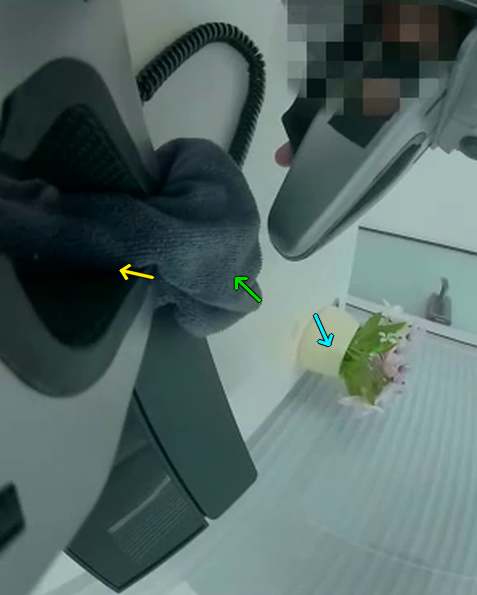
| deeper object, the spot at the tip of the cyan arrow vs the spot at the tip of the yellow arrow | the spot at the tip of the cyan arrow |
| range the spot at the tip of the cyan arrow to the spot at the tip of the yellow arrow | 37.9 cm |
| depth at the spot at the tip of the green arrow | 10.8 cm |
